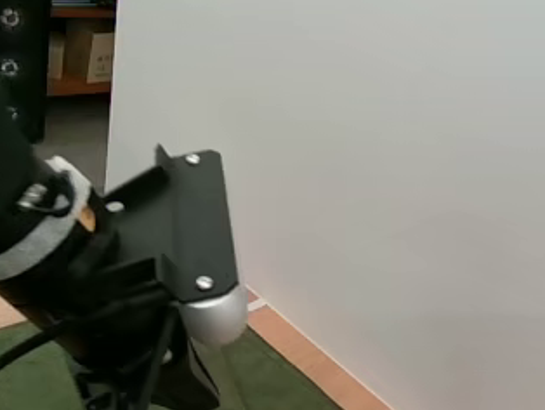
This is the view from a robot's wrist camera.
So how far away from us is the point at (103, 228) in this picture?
Its depth is about 33 cm.
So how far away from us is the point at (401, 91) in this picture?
Its depth is about 61 cm.
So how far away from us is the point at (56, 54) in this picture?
Its depth is about 263 cm.
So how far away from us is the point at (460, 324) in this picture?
Its depth is about 61 cm.
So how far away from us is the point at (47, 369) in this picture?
Its depth is about 63 cm.
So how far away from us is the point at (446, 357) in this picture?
Its depth is about 63 cm.
